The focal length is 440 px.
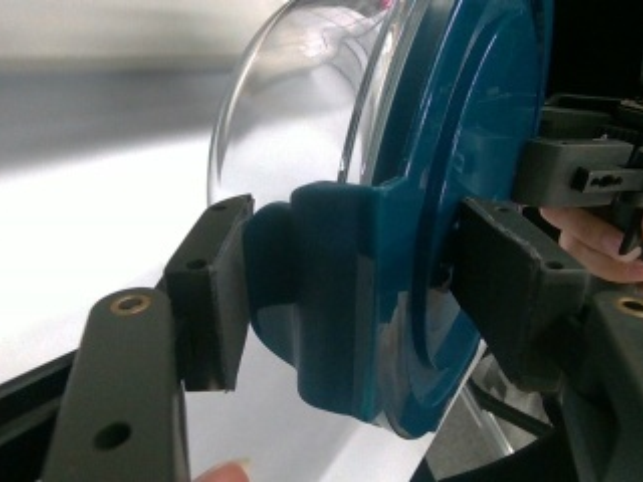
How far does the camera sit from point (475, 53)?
95 mm

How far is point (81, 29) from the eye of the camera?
22.4cm

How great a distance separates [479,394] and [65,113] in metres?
1.619

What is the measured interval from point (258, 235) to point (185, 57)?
21.1 cm

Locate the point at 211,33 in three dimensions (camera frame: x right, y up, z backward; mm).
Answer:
(-73, 138, -290)

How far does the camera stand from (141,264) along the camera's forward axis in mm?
213

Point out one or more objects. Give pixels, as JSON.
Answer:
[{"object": "clear bowl", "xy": [304, 111]}]

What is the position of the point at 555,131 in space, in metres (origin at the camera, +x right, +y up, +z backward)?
(0.114, 0.053, -0.209)

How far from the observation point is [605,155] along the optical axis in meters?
0.152

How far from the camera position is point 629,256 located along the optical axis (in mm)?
206

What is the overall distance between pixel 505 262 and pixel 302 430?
0.613ft

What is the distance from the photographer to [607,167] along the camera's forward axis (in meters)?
0.153

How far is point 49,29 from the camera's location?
0.212 meters

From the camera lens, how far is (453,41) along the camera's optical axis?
88 millimetres

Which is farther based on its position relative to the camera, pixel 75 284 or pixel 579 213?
pixel 579 213

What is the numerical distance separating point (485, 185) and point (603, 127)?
0.391 ft

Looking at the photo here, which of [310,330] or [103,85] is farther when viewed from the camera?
[103,85]

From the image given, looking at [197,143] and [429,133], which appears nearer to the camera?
[429,133]
